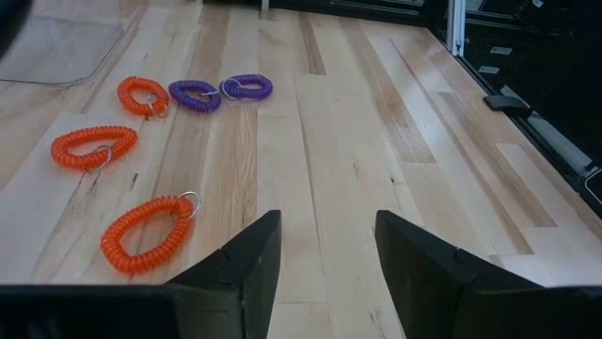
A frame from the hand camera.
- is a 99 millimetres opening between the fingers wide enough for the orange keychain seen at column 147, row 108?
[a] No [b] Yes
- b
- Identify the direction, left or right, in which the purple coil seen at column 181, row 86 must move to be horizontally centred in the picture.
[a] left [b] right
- b
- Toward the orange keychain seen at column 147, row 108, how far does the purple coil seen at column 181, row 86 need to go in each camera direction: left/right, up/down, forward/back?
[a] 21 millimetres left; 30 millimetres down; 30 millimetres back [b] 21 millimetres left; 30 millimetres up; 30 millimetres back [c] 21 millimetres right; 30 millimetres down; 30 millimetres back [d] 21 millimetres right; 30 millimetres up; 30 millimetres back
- a
